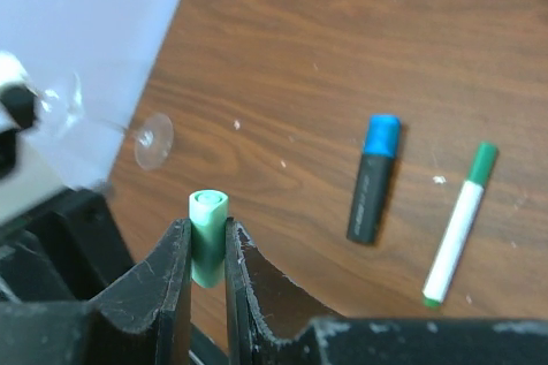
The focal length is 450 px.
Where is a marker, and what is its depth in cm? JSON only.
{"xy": [473, 188], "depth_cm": 31.5}
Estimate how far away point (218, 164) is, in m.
0.52
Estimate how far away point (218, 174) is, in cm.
51.7
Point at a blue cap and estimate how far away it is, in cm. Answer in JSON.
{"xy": [383, 130], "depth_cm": 36.5}
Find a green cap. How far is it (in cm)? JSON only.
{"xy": [486, 153], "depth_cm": 31.5}
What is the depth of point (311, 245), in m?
0.41
